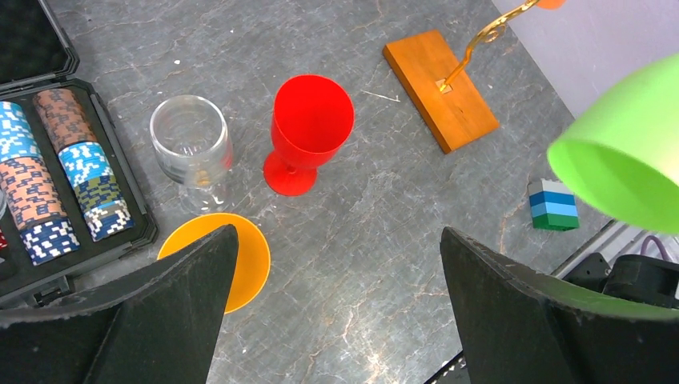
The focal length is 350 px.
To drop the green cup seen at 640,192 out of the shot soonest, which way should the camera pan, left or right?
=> Left
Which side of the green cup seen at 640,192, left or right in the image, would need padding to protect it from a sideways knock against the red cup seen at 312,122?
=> Left
